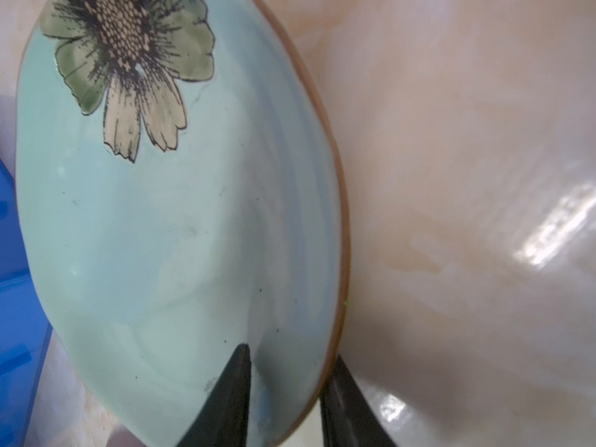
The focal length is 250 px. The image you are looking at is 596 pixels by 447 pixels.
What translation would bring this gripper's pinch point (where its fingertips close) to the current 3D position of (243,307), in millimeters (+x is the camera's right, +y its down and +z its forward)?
(-17, -14, 10)

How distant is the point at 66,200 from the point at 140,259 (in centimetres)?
5.4

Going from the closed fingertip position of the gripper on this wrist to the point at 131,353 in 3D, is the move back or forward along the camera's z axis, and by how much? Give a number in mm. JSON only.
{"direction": "forward", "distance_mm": 42}

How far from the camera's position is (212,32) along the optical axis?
0.08 metres

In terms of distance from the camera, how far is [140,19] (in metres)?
0.09

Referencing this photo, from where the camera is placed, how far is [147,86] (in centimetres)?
10.1

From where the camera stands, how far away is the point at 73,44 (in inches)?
4.28

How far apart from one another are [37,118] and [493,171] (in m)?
0.20

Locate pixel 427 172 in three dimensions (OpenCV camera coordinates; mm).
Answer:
(37, -14, 73)

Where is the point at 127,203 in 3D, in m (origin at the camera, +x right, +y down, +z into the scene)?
(-0.086, -0.009, 0.121)

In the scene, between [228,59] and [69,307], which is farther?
[69,307]

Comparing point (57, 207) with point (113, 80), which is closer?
point (113, 80)

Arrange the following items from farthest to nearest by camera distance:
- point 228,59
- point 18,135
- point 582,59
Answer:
point 18,135
point 228,59
point 582,59

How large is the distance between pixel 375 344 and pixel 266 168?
69 mm

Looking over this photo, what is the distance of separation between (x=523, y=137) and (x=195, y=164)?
0.342 feet

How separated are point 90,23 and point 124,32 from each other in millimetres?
22

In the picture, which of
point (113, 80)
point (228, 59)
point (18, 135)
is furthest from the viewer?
point (18, 135)

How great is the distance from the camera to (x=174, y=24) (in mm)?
89

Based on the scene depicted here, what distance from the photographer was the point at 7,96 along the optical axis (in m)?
0.17

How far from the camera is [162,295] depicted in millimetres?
124

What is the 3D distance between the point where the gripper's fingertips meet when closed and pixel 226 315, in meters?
0.03

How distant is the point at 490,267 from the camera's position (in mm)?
72

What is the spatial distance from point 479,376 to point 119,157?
162 mm

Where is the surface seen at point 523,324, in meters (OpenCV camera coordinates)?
(0.060, 0.025, 0.071)

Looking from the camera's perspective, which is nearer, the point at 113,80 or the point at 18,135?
the point at 113,80

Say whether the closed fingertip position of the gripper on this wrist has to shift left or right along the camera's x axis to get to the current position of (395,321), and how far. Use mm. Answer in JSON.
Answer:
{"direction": "right", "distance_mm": 38}

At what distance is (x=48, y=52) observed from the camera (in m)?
0.11
